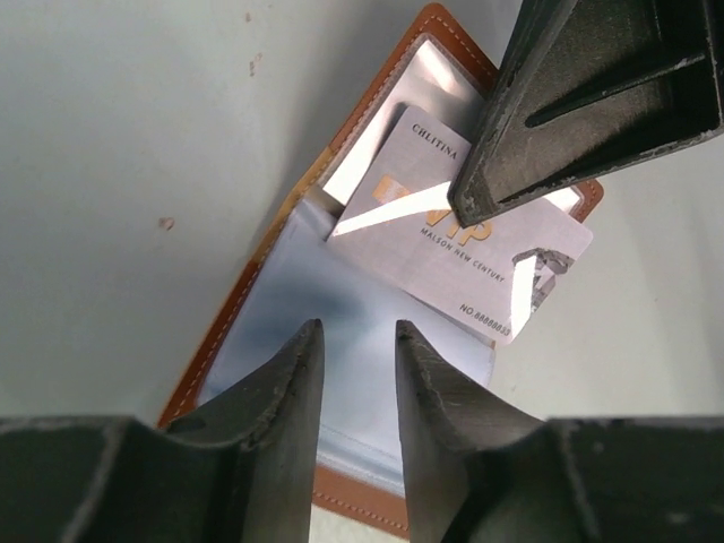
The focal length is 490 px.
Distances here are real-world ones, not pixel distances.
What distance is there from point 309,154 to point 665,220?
0.22m

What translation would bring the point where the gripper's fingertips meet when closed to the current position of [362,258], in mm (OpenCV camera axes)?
(1, -23, 15)

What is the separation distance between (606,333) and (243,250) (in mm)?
185

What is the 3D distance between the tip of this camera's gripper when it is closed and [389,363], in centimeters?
3.1

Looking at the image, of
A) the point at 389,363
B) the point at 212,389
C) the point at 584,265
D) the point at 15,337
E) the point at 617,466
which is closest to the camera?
the point at 617,466

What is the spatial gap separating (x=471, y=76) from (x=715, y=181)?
0.761ft

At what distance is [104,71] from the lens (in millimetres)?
133

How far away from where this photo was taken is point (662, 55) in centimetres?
14.0

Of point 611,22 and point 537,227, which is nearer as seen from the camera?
point 611,22

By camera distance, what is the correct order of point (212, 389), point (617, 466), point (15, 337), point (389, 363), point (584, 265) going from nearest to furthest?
point (617, 466), point (15, 337), point (212, 389), point (389, 363), point (584, 265)

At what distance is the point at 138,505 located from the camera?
0.04 m

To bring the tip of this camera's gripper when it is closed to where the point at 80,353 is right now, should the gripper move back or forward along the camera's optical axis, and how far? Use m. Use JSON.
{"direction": "back", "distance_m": 0.022}

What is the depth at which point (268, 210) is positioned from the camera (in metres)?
0.15

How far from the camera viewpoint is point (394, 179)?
0.16m

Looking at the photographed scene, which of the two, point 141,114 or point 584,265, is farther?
point 584,265

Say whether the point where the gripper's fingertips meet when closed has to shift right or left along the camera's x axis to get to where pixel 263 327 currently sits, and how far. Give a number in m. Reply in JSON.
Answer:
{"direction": "left", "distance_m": 0.029}

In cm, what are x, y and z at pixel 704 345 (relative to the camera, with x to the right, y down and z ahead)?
(20.4, 4.4, 28.6)

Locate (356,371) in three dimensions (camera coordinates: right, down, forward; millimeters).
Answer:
(-2, 35, 168)

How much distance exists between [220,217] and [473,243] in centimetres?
8.6

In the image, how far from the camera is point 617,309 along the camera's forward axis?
0.24 metres

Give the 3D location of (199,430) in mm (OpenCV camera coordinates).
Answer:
(-24, 23, 70)

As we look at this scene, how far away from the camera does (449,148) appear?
15.8 centimetres

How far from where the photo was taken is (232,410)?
8.1cm

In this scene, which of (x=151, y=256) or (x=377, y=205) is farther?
(x=377, y=205)

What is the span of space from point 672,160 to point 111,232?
11.40 inches

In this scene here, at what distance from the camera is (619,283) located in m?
0.25

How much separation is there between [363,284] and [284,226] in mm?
34
